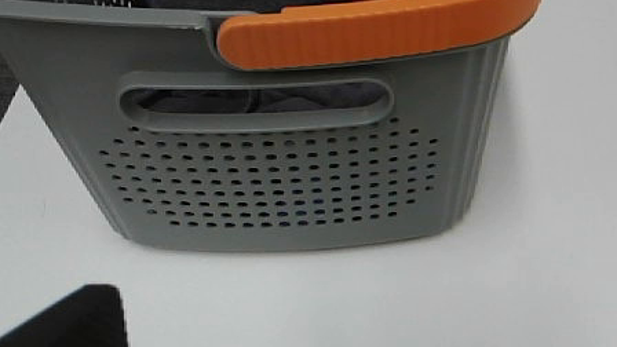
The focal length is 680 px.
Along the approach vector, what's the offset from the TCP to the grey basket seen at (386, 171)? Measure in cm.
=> Approx. 22.4 centimetres.
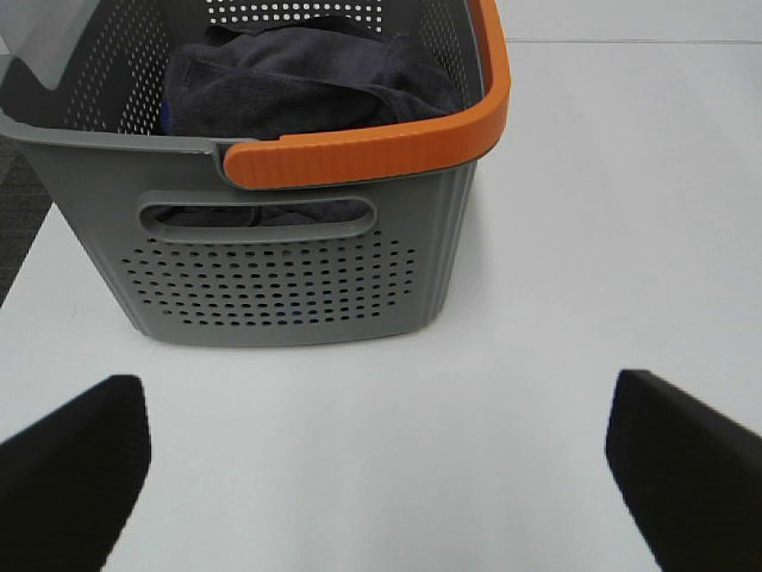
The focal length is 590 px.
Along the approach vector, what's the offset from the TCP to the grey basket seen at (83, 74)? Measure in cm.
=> Approx. 30.9 centimetres.
